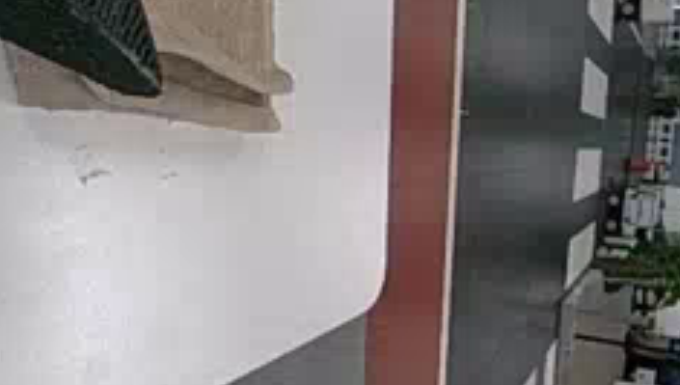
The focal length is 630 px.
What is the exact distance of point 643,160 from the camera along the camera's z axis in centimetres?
1187.6

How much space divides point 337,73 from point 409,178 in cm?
215.1

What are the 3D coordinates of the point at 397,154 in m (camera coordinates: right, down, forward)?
(0.236, -0.147, 2.514)

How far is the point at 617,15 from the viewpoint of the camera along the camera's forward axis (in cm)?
822.7

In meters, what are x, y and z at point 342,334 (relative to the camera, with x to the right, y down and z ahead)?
(0.014, 0.502, 2.202)

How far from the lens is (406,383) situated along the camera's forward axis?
9.094ft

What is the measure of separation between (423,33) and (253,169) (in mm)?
2354

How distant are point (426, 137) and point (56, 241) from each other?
8.336 ft

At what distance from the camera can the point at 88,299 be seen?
31.2 cm

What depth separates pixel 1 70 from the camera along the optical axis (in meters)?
0.273

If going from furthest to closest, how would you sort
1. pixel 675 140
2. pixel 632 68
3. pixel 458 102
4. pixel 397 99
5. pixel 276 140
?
pixel 675 140 → pixel 632 68 → pixel 458 102 → pixel 397 99 → pixel 276 140

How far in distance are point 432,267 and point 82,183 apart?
2714 mm

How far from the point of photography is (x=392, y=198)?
8.153ft

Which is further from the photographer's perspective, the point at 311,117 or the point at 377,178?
the point at 377,178

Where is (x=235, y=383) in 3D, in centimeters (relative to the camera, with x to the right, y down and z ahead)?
(-27.6, 51.5, 169.3)

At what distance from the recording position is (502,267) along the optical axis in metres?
4.095

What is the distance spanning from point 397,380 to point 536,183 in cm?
269.7

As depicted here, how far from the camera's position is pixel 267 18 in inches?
15.33

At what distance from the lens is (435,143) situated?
9.342ft

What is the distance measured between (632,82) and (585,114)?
4.562 m

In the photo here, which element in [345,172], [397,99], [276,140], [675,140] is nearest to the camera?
[276,140]

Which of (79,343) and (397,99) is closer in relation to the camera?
(79,343)
